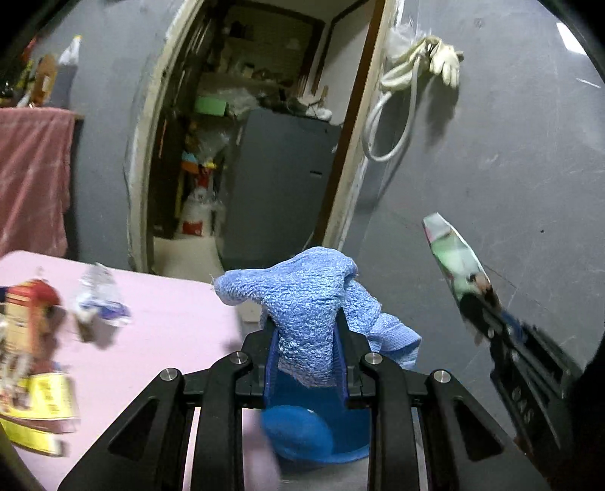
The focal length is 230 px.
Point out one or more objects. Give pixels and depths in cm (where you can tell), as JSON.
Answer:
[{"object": "grey wall", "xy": [510, 159]}, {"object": "blue bucket", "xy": [321, 426]}, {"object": "open doorway", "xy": [261, 150], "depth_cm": 97.1}, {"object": "blue cloth", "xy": [302, 298], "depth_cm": 10.4}]

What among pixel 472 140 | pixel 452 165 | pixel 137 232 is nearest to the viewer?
pixel 472 140

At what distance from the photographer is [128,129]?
1.472 ft

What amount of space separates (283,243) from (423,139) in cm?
85.4

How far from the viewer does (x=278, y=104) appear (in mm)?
1029

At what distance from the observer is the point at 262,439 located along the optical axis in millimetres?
123

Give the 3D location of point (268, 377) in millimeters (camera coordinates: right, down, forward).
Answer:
(-13, 44, 74)

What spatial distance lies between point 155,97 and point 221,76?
1331 mm

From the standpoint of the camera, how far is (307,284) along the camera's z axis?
0.365 feet

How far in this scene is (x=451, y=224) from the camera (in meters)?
0.549

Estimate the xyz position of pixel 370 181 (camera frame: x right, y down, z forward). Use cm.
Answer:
(24.7, -27.3, 80.5)

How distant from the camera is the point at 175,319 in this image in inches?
8.08

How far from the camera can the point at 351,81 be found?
106.2 centimetres

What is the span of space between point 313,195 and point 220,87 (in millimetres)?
1245

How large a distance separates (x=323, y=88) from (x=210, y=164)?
99.7 centimetres

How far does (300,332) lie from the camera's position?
0.099 meters

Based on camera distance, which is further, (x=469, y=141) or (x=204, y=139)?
(x=204, y=139)

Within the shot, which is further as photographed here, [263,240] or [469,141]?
[263,240]
